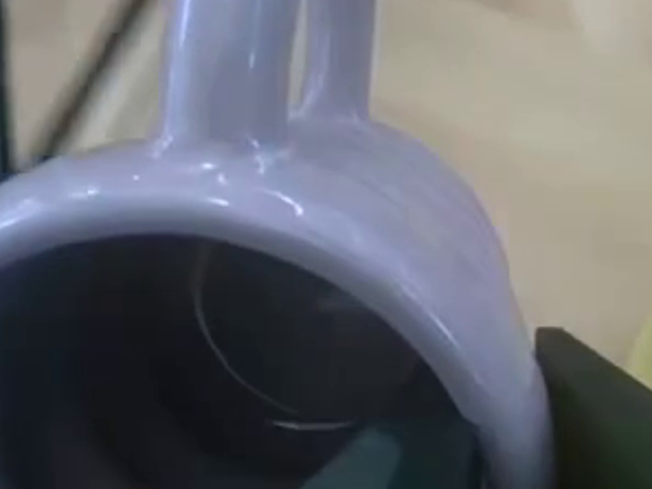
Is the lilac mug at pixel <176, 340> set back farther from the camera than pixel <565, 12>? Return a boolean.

false

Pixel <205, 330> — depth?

5.3 in

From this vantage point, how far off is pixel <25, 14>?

21.1 in

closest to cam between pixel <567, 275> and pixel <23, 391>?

pixel <23, 391>

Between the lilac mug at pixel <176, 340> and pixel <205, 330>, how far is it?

0.2 in

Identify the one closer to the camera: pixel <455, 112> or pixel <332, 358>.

pixel <332, 358>

